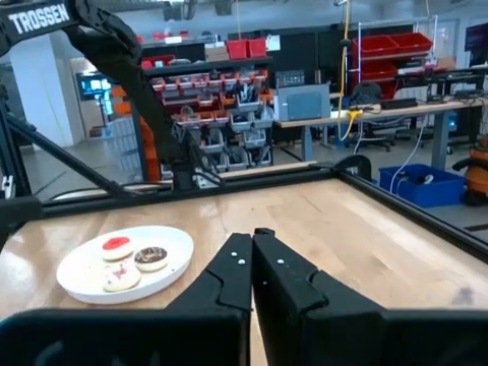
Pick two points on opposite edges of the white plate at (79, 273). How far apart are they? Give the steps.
Actual span ≈ 18.1 cm
Opposite edges: (58, 282), (192, 249)
Span in the image = √((192 − 58)² + (282 − 249)²) = 138 px
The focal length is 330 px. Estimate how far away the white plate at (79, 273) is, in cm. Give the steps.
Depth = focal length × actual span ÷ span in the image = 330 × 18.1 ÷ 138 = 43.3 cm
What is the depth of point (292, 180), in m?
0.77
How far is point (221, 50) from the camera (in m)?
2.03
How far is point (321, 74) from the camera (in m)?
3.55
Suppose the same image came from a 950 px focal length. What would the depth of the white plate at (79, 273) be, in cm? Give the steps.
Depth = focal length × actual span ÷ span in the image = 950 × 18.1 ÷ 138 = 124.6 cm
